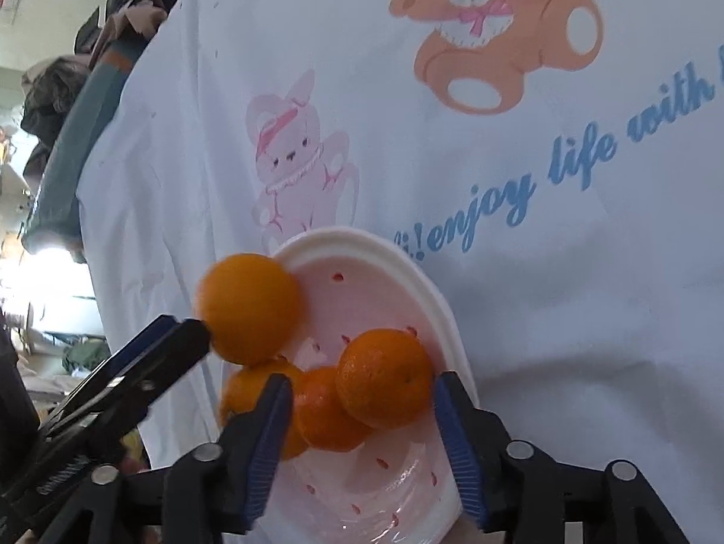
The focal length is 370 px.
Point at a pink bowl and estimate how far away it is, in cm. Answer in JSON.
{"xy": [364, 514], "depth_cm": 17.7}
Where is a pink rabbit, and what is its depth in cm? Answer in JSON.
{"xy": [305, 174], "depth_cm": 23.5}
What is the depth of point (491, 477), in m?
0.072
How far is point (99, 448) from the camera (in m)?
0.095
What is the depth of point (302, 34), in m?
0.250
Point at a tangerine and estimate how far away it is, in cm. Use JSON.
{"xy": [384, 370], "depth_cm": 15.1}
